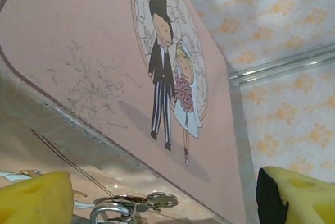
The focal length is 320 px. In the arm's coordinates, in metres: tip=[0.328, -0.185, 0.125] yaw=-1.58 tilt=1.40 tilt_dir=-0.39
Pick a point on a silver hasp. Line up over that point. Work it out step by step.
Silver hasp: at (144, 201)
Where the gripper would land: (89, 198)
Gap right in the image ≈ 0.065 m
Gap up in the image ≈ 0.020 m
Image right, in the arm's axes = (cos(yaw), sin(yaw)) = (cos(-1.58), sin(-1.58)) = (-0.009, -1.000)
Image up, in the arm's axes = (-sin(yaw), cos(yaw)) = (1.000, -0.009)
Move = gap right × image right + gap up × image up = 0.065 × (-0.009, -1.000) + 0.020 × (1.000, -0.009) = (0.019, -0.065) m
New position = tip + move = (0.328, -0.185) + (0.019, -0.065) = (0.347, -0.250) m
Distance to move = √(0.019² + (-0.065)²) = 0.068 m
Lined up to begin with (within 0.02 m)? 0.068 ≥ 0.02, so no
